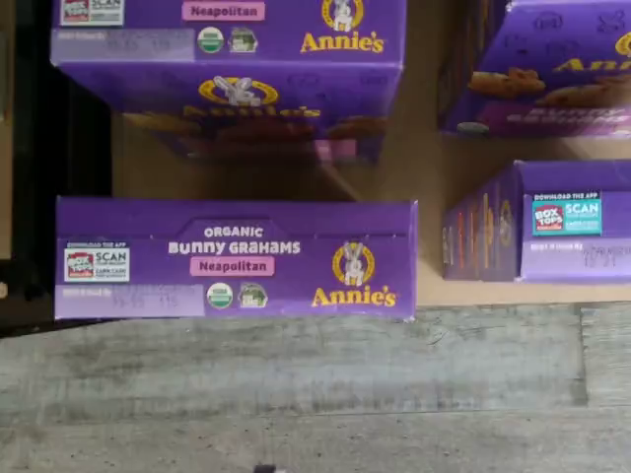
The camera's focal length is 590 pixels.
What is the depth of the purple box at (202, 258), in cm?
22.2
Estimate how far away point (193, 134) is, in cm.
33.3
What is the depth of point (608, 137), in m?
0.41
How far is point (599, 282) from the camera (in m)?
0.23
